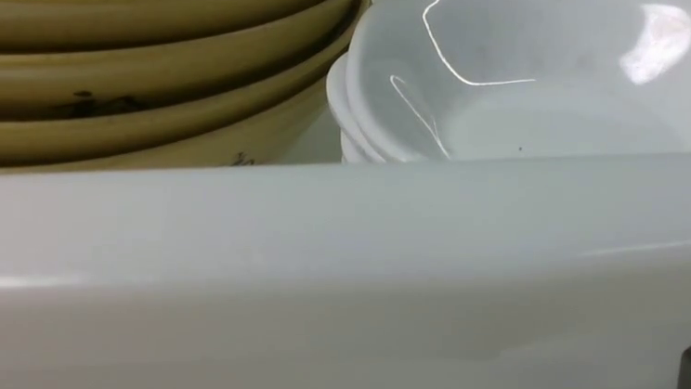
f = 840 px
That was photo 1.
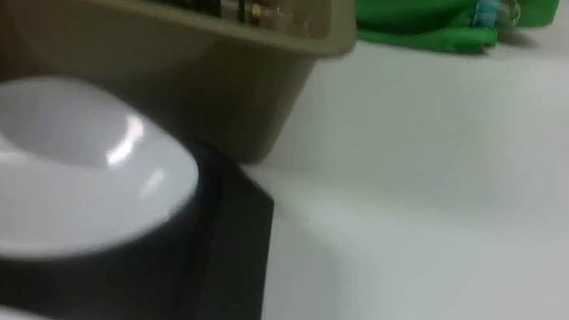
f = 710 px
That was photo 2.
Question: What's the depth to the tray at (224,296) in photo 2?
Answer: The camera sees the tray at (224,296) in photo 2 at a depth of 31.4 cm.

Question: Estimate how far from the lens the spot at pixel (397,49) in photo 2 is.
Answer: The spot at pixel (397,49) in photo 2 lies at roughly 66.0 cm from the camera.

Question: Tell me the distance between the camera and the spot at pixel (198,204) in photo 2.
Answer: The spot at pixel (198,204) in photo 2 sits 38.3 cm from the camera.

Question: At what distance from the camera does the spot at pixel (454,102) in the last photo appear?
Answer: The spot at pixel (454,102) in the last photo sits 58.5 cm from the camera.

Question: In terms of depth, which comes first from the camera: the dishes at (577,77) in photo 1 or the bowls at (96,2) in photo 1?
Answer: Comparing the dishes at (577,77) in photo 1 and the bowls at (96,2) in photo 1, the smaller distance from the camera belongs to the bowls.

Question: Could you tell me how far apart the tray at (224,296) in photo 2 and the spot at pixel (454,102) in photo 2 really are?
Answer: The distance of the tray at (224,296) in photo 2 from the spot at pixel (454,102) in photo 2 is about 33.6 cm.

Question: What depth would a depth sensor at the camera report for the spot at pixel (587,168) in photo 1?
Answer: Measured from the camera, the spot at pixel (587,168) in photo 1 is 14.2 cm away.

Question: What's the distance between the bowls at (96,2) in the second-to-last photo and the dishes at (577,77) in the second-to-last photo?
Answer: Going straight from the bowls at (96,2) in the second-to-last photo to the dishes at (577,77) in the second-to-last photo covers 15.0 cm.

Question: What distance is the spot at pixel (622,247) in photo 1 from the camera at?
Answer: Seen from the camera, the spot at pixel (622,247) in photo 1 lies at a depth of 12.8 cm.

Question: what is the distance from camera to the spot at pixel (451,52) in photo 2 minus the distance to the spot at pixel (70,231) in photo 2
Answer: The difference in camera distance, the spot at pixel (451,52) in photo 2 minus the spot at pixel (70,231) in photo 2, is 33.7 cm.

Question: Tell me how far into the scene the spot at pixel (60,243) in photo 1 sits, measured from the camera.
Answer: The z-distance from the camera to the spot at pixel (60,243) in photo 1 is 12.8 cm.

